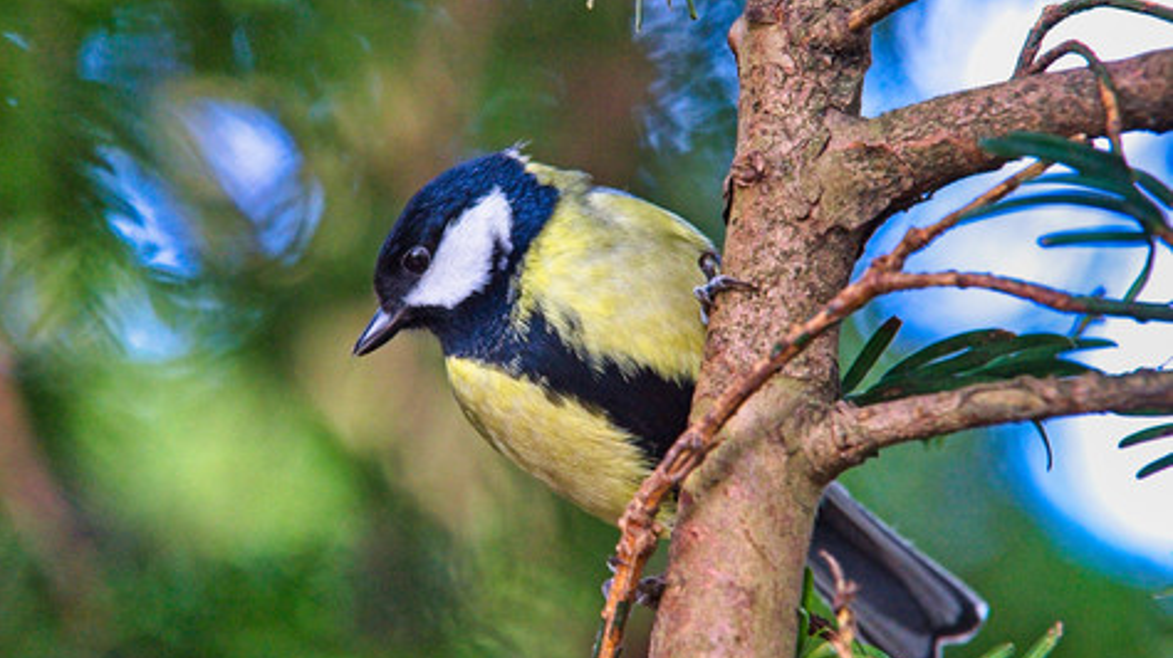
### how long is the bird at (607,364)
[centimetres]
About 12.7 centimetres

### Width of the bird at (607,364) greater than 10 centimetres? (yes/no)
No

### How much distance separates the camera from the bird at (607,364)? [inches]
About 13.6 inches

